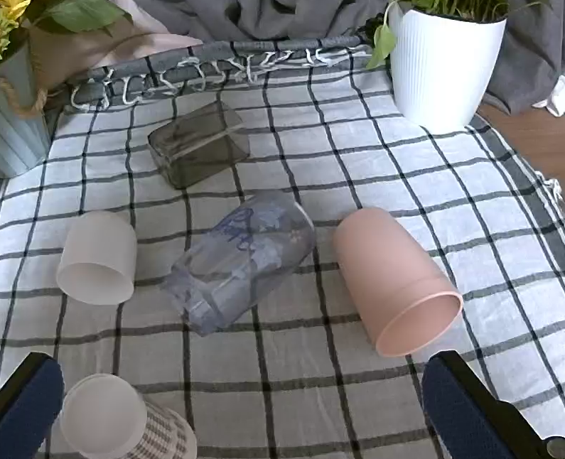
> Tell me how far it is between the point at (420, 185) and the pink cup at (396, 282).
They're about 187 millimeters apart.
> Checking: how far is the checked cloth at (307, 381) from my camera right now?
About 318 millimeters.
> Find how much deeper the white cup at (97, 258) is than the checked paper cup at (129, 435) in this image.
The white cup at (97, 258) is farther by 119 millimeters.
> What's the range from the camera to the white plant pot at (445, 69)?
About 438 millimeters.
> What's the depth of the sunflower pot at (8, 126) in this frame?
Close to 443 millimeters.
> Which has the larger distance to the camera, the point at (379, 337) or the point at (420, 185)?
The point at (420, 185) is further away.
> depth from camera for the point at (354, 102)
That's 554 millimeters.
